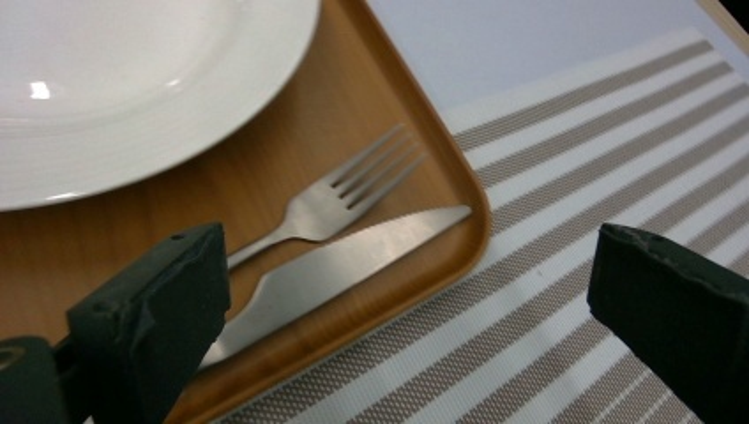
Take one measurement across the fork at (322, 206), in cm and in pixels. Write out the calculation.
Real size ~ 2.3 cm
Edge pixels: (309, 187), (340, 230)
Apparent size = sqrt((340 - 309)**2 + (230 - 187)**2) = 53 px
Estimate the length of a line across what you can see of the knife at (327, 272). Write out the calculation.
Real size ~ 2.0 cm
Edge pixels: (314, 250), (339, 293)
Apparent size = sqrt((339 - 314)**2 + (293 - 250)**2) = 50 px
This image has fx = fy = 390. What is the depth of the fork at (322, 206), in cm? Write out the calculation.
Depth = focal length * real size / apparent size = 390 * 2.3 / 53 = 16.9 cm
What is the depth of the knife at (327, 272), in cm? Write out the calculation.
Depth = focal length * real size / apparent size = 390 * 2.0 / 50 = 15.6 cm
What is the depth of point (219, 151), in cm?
16.4
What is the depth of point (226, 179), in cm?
16.0
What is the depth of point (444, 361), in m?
0.16
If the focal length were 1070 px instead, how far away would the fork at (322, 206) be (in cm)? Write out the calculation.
Depth = focal length * real size / apparent size = 1070 * 2.3 / 53 = 46.4 cm
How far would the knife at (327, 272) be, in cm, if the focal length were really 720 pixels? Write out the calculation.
Depth = focal length * real size / apparent size = 720 * 2.0 / 50 = 28.8 cm
